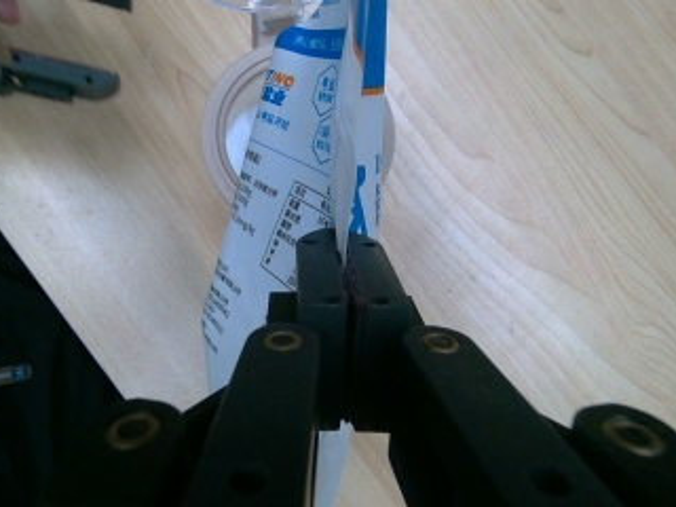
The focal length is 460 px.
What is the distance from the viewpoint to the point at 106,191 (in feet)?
0.854

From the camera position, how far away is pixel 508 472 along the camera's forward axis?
50mm

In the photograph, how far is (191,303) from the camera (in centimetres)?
26.7

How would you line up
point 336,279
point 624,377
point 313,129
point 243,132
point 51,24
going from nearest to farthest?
point 336,279, point 313,129, point 243,132, point 51,24, point 624,377

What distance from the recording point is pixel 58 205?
0.839ft

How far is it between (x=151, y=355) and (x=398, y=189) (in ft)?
0.590

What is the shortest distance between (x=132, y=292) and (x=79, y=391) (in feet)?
0.302

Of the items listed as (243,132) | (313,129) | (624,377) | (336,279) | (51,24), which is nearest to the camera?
(336,279)

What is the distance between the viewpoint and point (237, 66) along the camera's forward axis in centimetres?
18.2

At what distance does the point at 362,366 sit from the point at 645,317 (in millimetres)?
301

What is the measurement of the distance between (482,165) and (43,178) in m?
0.267

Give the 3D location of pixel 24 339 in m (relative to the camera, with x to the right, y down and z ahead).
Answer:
(-0.199, 0.054, 0.273)

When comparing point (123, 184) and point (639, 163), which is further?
point (639, 163)

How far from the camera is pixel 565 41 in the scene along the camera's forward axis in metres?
0.306

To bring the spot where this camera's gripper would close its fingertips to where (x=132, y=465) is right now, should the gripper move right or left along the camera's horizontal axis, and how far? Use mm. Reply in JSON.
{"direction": "left", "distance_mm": 22}

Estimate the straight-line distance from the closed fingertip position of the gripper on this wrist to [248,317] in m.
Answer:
0.046

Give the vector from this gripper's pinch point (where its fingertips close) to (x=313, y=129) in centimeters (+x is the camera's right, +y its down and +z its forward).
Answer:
(-0.5, -4.0, 1.2)

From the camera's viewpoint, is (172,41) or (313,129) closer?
(313,129)

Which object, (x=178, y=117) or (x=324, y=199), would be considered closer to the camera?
(x=324, y=199)

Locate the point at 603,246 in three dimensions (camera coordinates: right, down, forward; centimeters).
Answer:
(16.8, -0.5, 30.8)

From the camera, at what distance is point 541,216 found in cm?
30.2

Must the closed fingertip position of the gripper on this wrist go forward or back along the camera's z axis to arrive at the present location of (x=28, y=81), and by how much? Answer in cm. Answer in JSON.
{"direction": "forward", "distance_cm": 6.1}

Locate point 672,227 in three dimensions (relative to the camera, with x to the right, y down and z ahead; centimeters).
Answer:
(21.6, -1.7, 31.6)

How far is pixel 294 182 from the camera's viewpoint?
0.130 meters

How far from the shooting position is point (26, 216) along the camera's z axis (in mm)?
253

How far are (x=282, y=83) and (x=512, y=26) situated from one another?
0.780 ft

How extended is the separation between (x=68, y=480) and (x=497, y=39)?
1.069ft
